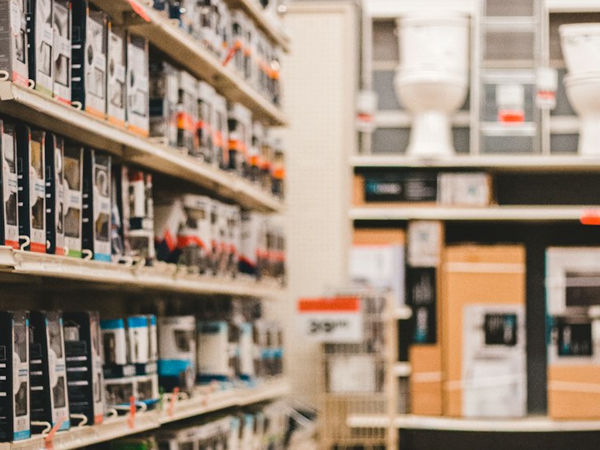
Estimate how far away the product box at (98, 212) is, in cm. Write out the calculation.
Edge pixels: (97, 150), (97, 260)
True span ≈ 29.4 cm
Apparent span = 260 − 150 = 110 px
Focal length ≈ 1360 px
Distance from the camera = focal length × true span ÷ apparent span = 1360 × 29.4 ÷ 110 = 363.5 cm
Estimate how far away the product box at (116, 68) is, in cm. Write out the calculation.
Edge pixels: (116, 25), (116, 124)
True span ≈ 27.6 cm
Apparent span = 124 − 25 = 99 px
Distance from the camera = focal length × true span ÷ apparent span = 1360 × 27.6 ÷ 99 = 379.2 cm
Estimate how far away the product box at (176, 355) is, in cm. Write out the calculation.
Edge pixels: (180, 315), (180, 392)
True span ≈ 26.2 cm
Apparent span = 392 − 315 = 77 px
Distance from the camera = focal length × true span ÷ apparent span = 1360 × 26.2 ÷ 77 = 462.8 cm
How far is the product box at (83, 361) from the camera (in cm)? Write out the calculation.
Edge pixels: (80, 311), (88, 424)
True span ≈ 29.1 cm
Apparent span = √((88 − 80)² + (424 − 311)²) = 113 px
Distance from the camera = focal length × true span ÷ apparent span = 1360 × 29.1 ÷ 113 = 350.2 cm
